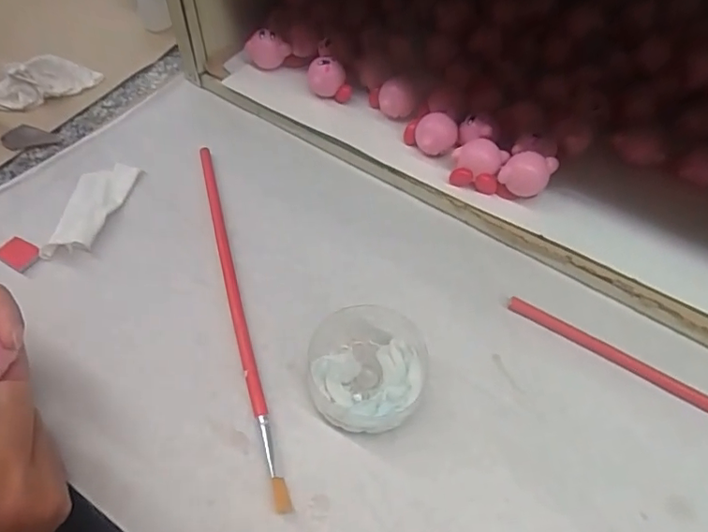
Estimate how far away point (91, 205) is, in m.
0.352
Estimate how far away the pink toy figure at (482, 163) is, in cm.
36.4
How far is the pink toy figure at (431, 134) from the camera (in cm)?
37.7
